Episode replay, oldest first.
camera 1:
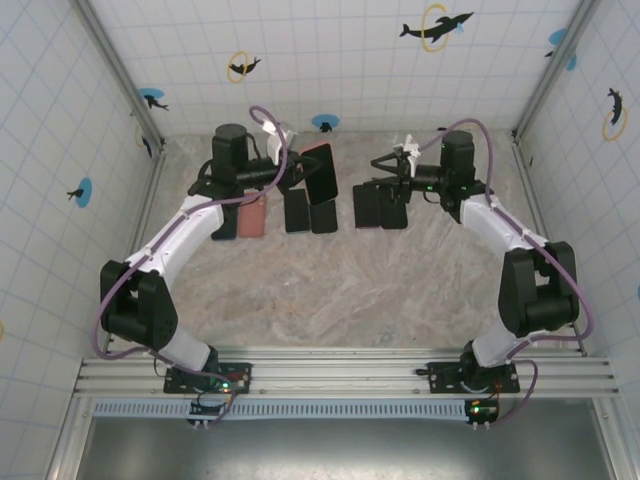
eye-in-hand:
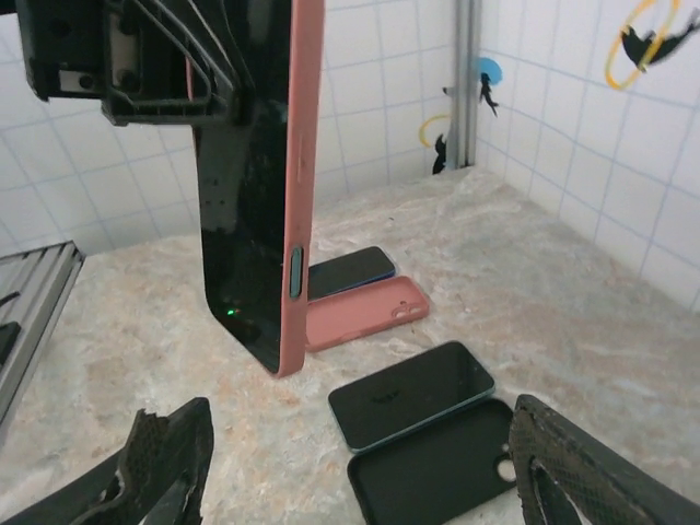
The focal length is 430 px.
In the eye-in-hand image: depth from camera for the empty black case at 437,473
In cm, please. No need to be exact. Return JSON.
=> {"estimate_cm": 33}
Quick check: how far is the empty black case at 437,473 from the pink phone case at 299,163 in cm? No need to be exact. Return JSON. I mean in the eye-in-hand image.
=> {"estimate_cm": 29}
